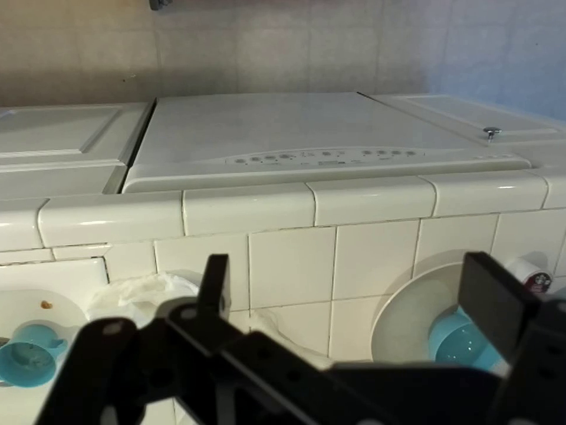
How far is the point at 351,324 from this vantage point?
60.7cm

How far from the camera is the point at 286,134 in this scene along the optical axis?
0.79 metres

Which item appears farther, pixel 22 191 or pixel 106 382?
pixel 22 191

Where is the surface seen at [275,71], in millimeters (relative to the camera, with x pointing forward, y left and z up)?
(1236, 24, 401)

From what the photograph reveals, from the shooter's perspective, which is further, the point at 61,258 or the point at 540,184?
the point at 540,184

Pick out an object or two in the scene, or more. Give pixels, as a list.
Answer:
- little tub [538,283]

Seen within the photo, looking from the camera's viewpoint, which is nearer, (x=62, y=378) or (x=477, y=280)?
(x=62, y=378)

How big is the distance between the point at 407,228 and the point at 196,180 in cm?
28.0

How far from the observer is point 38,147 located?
2.356ft

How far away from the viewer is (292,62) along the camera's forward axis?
1236 millimetres

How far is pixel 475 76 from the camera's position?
140.1 cm

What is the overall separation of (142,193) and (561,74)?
4.876 feet

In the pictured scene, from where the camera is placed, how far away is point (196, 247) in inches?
20.40

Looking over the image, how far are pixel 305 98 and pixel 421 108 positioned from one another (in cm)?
31.0

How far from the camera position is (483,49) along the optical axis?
1364 mm

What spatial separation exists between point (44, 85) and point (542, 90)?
1.52m

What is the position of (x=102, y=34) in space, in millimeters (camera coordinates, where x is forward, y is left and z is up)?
(1102, 467, 459)

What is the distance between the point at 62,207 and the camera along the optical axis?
0.48 m
